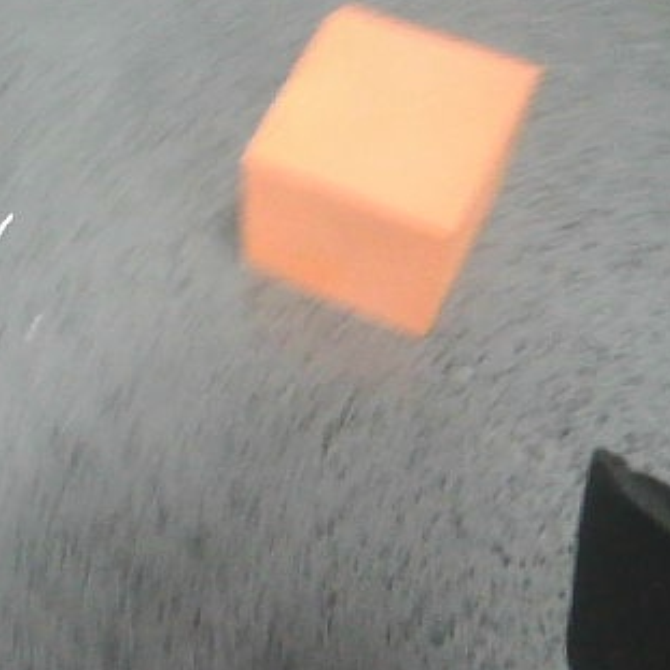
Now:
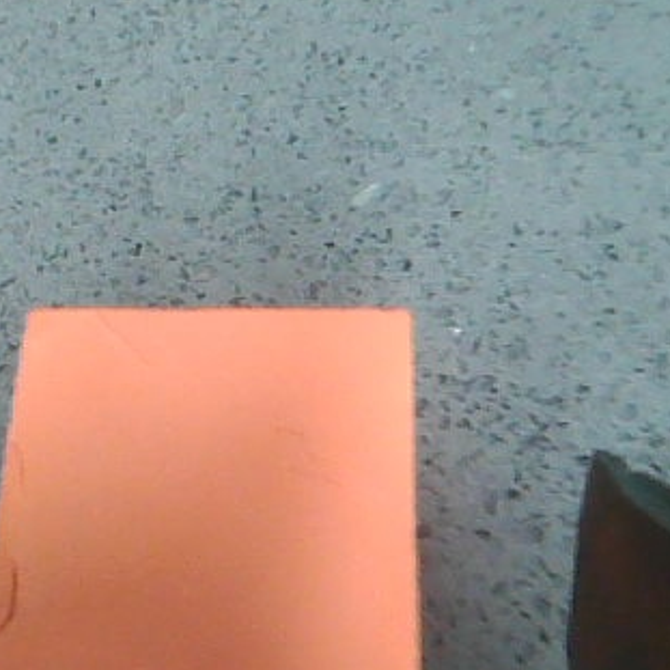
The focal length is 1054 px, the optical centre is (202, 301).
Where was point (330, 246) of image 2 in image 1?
hidden
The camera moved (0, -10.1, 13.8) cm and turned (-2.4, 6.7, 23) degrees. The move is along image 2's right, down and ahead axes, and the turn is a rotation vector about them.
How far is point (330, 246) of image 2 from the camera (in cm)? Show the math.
In image 1: hidden, so can't triangulate
Depth by eye ~ 23.1 cm
